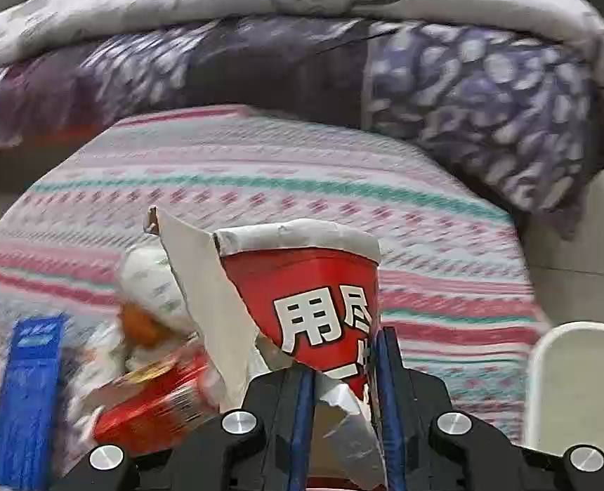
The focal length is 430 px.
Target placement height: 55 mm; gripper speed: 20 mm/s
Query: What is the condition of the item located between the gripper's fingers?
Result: It is torn and crumpled.
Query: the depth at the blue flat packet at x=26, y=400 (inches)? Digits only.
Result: 9.7
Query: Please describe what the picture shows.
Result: A black gripper is positioned at a damaged red and white paper container bearing white Chinese characters, above a striped patterned cloth with a blue packet and assorted wrappers to the left and a patterned purple and white fabric behind.
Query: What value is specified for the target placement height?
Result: The target placement height is 55 mm.
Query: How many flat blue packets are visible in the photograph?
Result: One packet.
